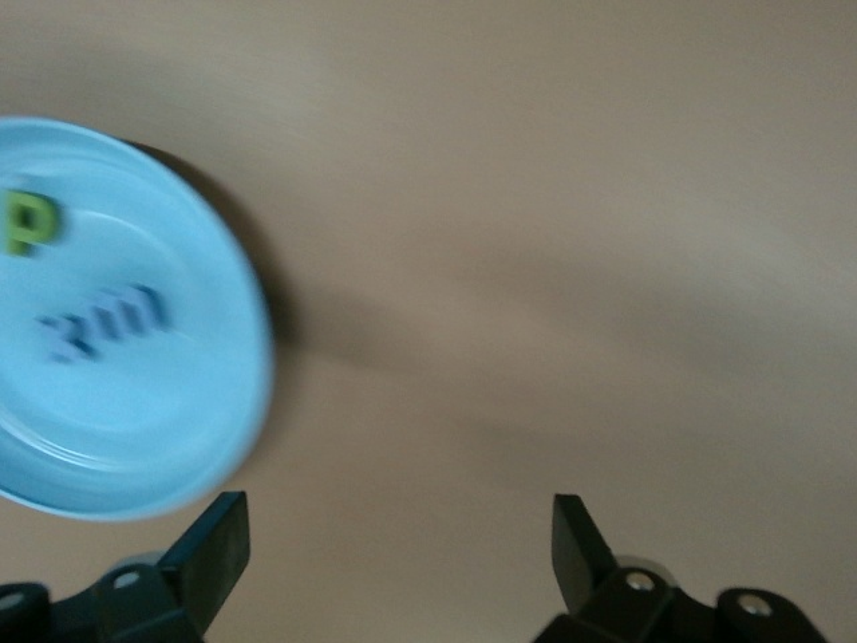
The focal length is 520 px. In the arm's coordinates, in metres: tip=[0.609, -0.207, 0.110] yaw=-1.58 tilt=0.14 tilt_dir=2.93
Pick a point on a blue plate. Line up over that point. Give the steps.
Blue plate: at (138, 365)
Going straight down, the gripper lands at: (419, 395)
Offset right in the image ≈ -0.149 m
Offset up in the image ≈ 0.019 m
Image right, in the arm's axes = (cos(yaw), sin(yaw)) = (cos(-1.58), sin(-1.58)) = (-0.009, -1.000)
Image up, in the arm's axes = (-sin(yaw), cos(yaw)) = (1.000, -0.009)
Move = offset right · image right + offset up · image up = -0.149 · (-0.009, -1.000) + 0.019 · (1.000, -0.009) = (0.020, 0.149) m
Target = tip + move = (0.609, -0.207) + (0.020, 0.149) = (0.629, -0.058) m
Length of the move = √(0.020² + 0.149²) = 0.150 m
Already lined up (within 0.02 m)? 0.150 ≥ 0.02, so no
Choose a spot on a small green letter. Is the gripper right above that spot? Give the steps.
Small green letter: at (31, 215)
Going straight down, the gripper lands at: (419, 395)
Offset right in the image ≈ -0.189 m
Offset up in the image ≈ 0.097 m
Image right, in the arm's axes = (cos(yaw), sin(yaw)) = (cos(-1.58), sin(-1.58)) = (-0.009, -1.000)
Image up, in the arm's axes = (-sin(yaw), cos(yaw)) = (1.000, -0.009)
Move = offset right · image right + offset up · image up = -0.189 · (-0.009, -1.000) + 0.097 · (1.000, -0.009) = (0.099, 0.188) m
Target = tip + move = (0.609, -0.207) + (0.099, 0.188) = (0.708, -0.019) m
Length of the move = √(0.099² + 0.188²) = 0.212 m
Lined up (within 0.02 m)? 0.212 ≥ 0.02, so no
